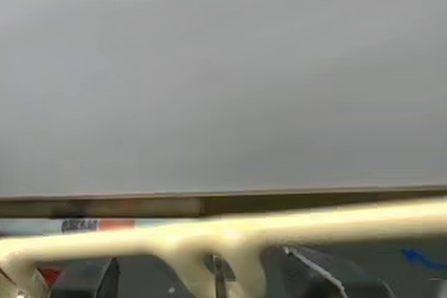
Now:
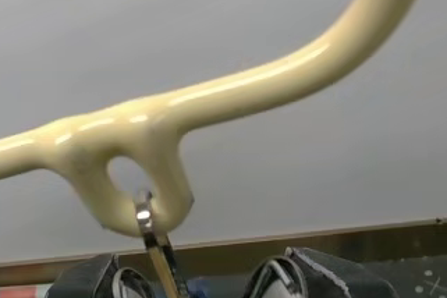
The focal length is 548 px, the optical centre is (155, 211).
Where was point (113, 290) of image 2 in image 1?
on the gripper
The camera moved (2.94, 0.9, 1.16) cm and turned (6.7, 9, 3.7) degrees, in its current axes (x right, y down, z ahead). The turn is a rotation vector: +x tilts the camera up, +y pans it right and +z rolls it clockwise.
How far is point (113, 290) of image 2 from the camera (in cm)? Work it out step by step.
Same point in image 1: it moves with the camera, so can't triangulate
Depth ≈ 8.9 cm
